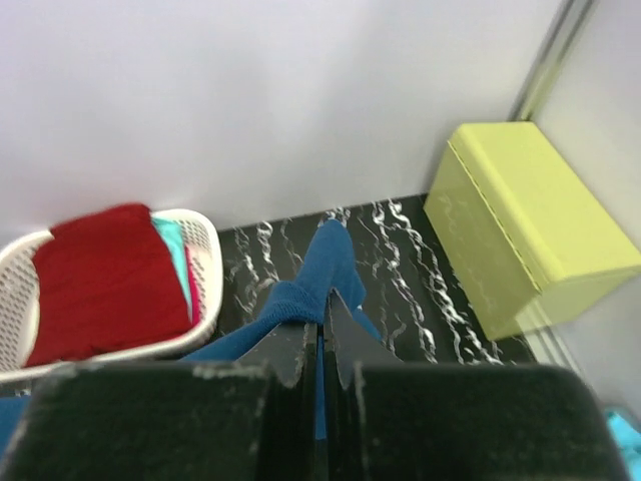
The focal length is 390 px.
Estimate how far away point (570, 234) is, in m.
0.488
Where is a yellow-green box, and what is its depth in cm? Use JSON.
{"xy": [537, 251], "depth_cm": 47.5}
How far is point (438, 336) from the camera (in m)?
0.624
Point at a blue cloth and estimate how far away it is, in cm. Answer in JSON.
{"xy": [626, 436], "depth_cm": 3.0}
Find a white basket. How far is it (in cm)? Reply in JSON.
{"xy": [18, 278], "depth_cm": 63.0}
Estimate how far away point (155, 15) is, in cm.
41.1
